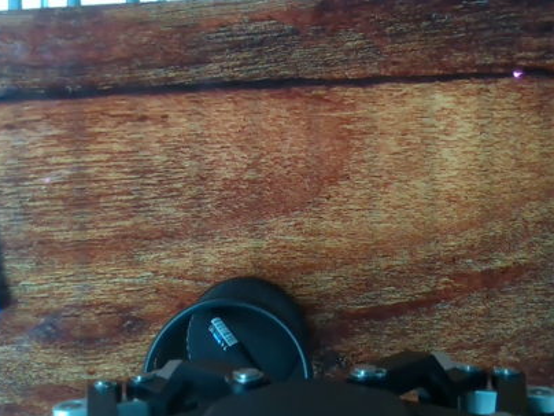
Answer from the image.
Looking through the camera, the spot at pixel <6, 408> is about 17 in away.
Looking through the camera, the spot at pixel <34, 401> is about 17 in away.
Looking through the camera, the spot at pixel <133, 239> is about 17 in away.
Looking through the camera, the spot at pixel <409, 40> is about 16 in away.
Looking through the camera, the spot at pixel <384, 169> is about 16 in away.
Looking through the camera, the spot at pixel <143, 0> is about 17 in away.
